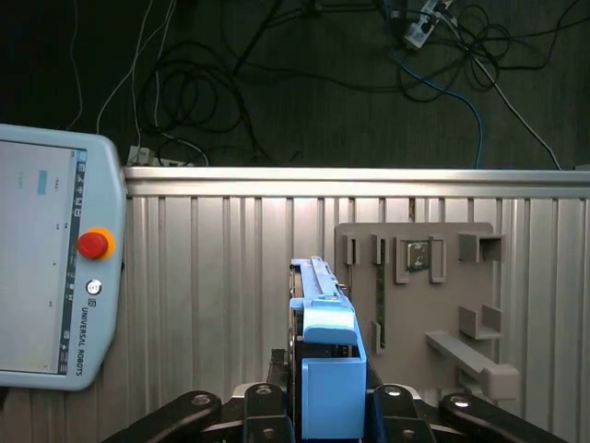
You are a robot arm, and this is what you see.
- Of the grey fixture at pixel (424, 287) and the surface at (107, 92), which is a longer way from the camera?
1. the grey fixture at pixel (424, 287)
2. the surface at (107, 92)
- 2. the surface at (107, 92)
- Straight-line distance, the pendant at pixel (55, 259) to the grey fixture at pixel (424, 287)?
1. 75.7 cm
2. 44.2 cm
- 2. 44.2 cm
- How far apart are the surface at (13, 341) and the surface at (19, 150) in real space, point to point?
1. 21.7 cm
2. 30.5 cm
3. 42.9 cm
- 1. 21.7 cm
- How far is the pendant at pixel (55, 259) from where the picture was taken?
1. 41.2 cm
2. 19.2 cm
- 1. 41.2 cm
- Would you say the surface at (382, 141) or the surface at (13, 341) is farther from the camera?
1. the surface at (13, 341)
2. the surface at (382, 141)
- 2. the surface at (382, 141)
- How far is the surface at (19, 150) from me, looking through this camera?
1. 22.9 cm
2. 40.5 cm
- 2. 40.5 cm
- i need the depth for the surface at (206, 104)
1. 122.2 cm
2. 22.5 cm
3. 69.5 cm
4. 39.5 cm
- 1. 122.2 cm
